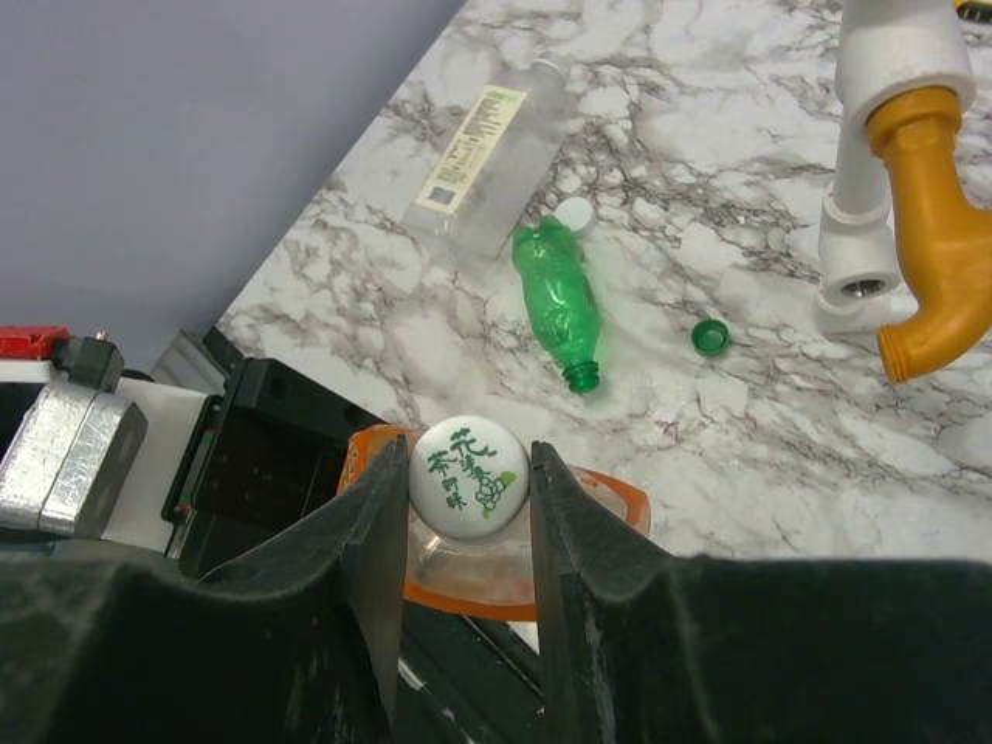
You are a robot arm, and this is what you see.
If you set aside whichever of the loose green cap at (712, 335) and the printed white cap at (470, 470) is farther from the camera, is the printed white cap at (470, 470) what remains? Answer in JSON.
=> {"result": "yes"}
Would a student be correct in claiming the camera is closer to the printed white cap at (470, 470) than to the green bottle at (555, 303)? Answer in JSON.
=> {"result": "yes"}
To shift a zoomed-in viewing window from the loose green cap at (712, 335) over to the printed white cap at (470, 470), would the window move left or right? Answer in JSON.
=> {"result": "left"}
Would you disagree or agree that, from the camera's view, the green bottle at (555, 303) is not on the gripper's left? Answer in JSON.
=> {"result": "agree"}
Cropping in from just one edge, from which edge, bottom or top, would the printed white cap at (470, 470) survive longer than the loose green cap at (712, 335)? Answer in JSON.
=> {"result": "top"}
